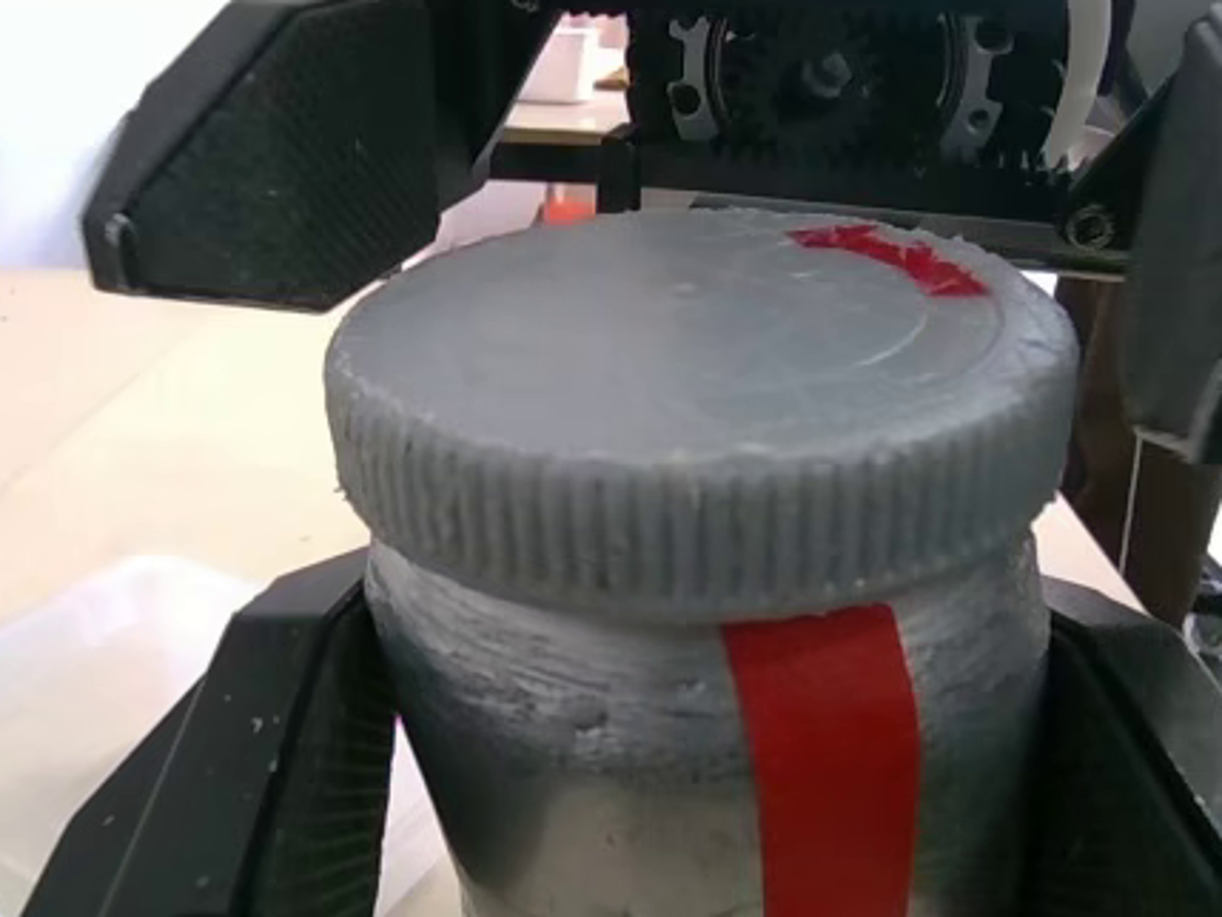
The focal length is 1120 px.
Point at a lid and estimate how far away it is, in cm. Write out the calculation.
Location: (656, 411)
Opposite edges: (329, 415), (1069, 415)
Apparent size = 1069 − 329 = 740 px
True size ≈ 4.6 cm
Distance = focal length × true size ÷ apparent size = 1120 × 4.6 ÷ 740 = 7.0 cm
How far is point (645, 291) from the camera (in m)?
0.082
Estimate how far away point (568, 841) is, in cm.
7.1
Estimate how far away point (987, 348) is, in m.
0.069
